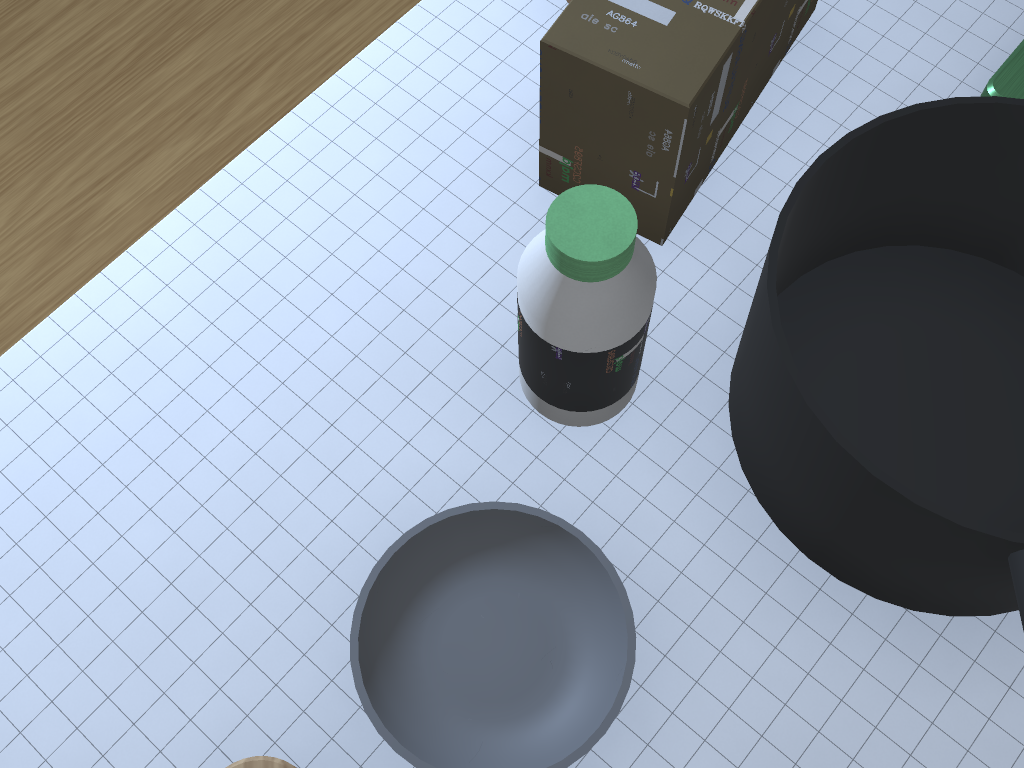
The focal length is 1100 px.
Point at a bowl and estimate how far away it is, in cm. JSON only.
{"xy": [492, 640], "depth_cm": 40.7}
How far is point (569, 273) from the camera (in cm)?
36.1
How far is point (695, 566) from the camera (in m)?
0.422
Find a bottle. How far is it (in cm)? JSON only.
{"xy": [584, 307], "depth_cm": 37.0}
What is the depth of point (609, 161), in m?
0.453
